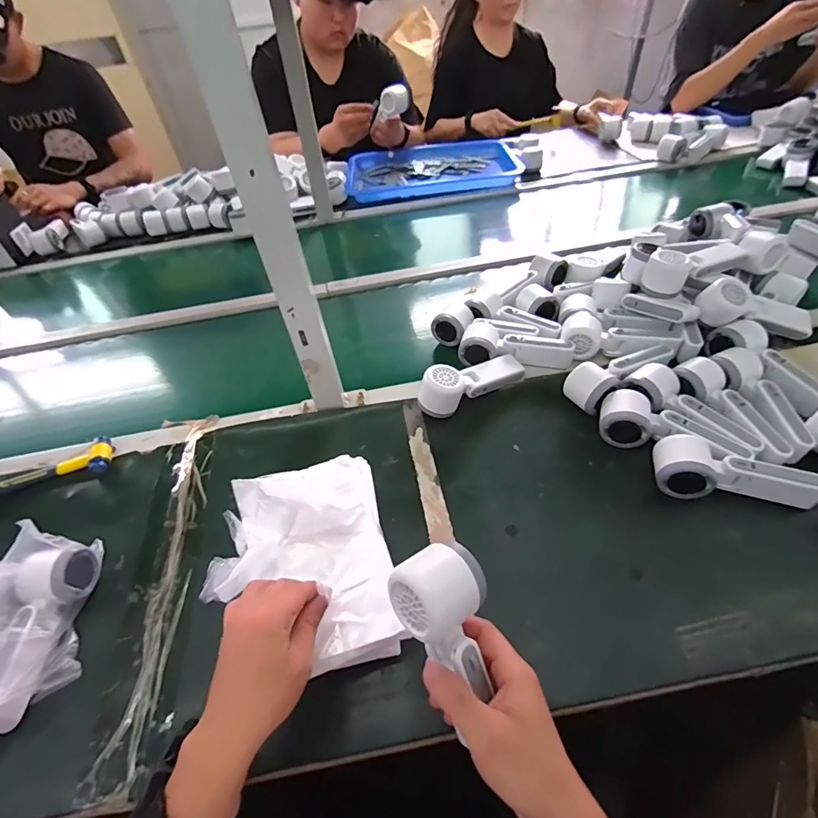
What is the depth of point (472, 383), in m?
0.616
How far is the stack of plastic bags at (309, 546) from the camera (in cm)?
45.2
